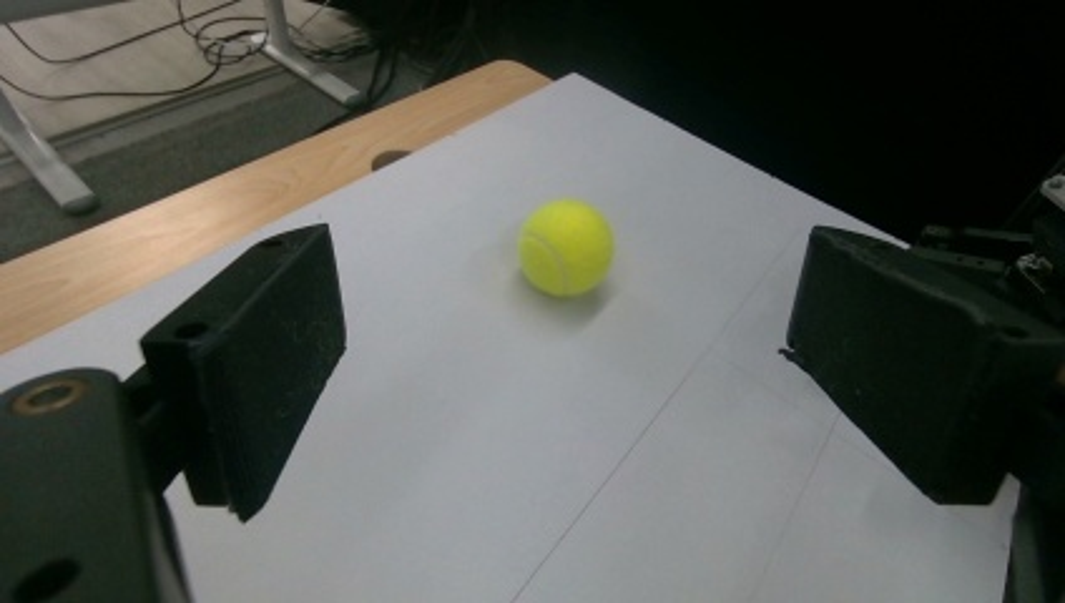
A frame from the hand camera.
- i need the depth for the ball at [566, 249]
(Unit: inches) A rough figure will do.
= 14
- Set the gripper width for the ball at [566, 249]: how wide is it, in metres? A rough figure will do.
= 0.06
